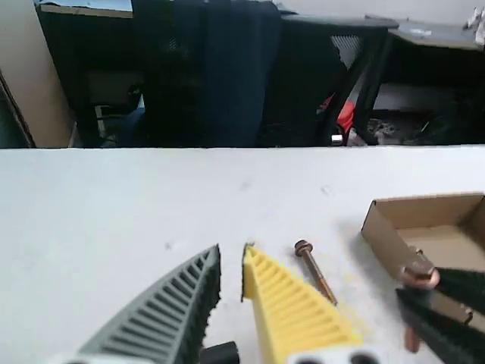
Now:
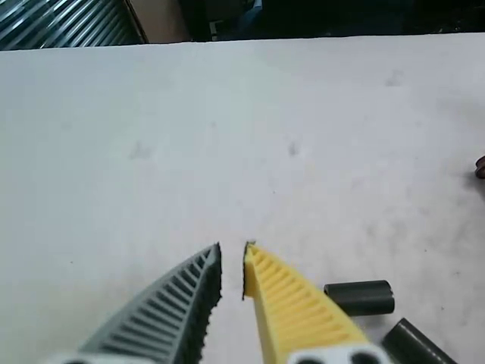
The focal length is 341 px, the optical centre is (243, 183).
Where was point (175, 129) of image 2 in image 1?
[60, 234]
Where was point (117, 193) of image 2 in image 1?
[3, 299]
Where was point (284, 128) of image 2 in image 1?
[157, 228]
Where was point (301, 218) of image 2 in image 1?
hidden
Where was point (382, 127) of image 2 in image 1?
[231, 222]
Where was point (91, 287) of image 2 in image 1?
out of view
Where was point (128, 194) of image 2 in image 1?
[14, 299]
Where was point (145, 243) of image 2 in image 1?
[32, 342]
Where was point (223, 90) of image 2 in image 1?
[105, 197]
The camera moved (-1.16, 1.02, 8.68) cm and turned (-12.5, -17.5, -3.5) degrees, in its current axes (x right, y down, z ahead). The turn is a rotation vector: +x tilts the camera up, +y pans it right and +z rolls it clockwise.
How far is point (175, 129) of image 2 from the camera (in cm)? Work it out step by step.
In image 1: (60, 234)
Lens distortion: small
With the camera's turn undone = (60, 234) rotated by (12.5, 17.5, 3.5) degrees = (179, 150)
Shift in y = 150 − 129 = 21 px
Pixels from centre = 150 − 183 = -33 px
Depth = (focal length × move down − pixels from centre × move ahead) / shift = (341 × 1.02 − (-33) × 8.68) / 21 = (347.82 − (-286.44)) / 21 = 634.26 / 21 = 30.2 cm
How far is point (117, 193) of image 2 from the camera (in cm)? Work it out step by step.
In image 1: (3, 299)
Lens distortion: small
With the camera's turn undone = (3, 299) rotated by (12.5, 17.5, 3.5) degrees = (138, 201)
Shift in x = 138 − 117 = 21 px
Pixels from centre = 138 − 243 = -105 px
Depth = (focal length × move right − pixels from centre × move ahead) / shift = (341 × (-1.16) − (-105) × 8.68) / 21 = (-395.56 − (-911.4)) / 21 = 515.84 / 21 = 24.6 cm
